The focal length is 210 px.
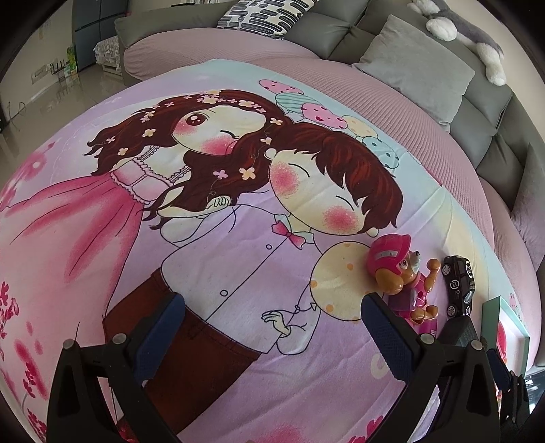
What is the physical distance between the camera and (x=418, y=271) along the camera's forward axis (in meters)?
0.121

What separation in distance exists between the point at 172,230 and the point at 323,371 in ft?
0.431

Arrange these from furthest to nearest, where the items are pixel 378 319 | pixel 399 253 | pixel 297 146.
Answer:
pixel 297 146 → pixel 399 253 → pixel 378 319

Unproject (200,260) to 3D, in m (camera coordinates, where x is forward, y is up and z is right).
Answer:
(0.122, -0.015, -0.044)

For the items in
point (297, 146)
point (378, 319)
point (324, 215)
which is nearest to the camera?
point (378, 319)

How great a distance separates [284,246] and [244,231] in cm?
2.9

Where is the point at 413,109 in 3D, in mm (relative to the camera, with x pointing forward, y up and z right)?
(408, 352, 398)

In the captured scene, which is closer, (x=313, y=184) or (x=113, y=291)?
(x=113, y=291)

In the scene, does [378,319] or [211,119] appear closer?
[378,319]

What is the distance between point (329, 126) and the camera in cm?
21.6

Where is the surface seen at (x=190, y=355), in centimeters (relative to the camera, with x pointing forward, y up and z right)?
(9.5, -6.6, -4.4)

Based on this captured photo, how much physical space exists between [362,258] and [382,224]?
4.1 cm

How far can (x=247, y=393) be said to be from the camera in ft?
0.299

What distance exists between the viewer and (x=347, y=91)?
1.113 ft

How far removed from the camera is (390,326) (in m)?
0.074

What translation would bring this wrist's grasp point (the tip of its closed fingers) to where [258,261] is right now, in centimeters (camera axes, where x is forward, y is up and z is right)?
(0.1, 1.8, -0.8)

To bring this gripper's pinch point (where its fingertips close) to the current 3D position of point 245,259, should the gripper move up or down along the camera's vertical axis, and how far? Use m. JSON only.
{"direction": "up", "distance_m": 0.019}

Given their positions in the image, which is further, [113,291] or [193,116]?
[193,116]

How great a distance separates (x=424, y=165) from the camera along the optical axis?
0.273m

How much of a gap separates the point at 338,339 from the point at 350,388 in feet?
0.122

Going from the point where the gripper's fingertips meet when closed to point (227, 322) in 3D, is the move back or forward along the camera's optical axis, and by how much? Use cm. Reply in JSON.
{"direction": "back", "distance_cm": 2.2}

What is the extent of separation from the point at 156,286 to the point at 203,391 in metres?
0.066

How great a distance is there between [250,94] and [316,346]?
26.6 centimetres

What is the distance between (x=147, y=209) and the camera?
0.127 metres

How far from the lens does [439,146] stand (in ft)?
1.103

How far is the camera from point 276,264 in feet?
0.439

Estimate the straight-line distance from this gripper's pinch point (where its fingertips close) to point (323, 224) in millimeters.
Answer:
63
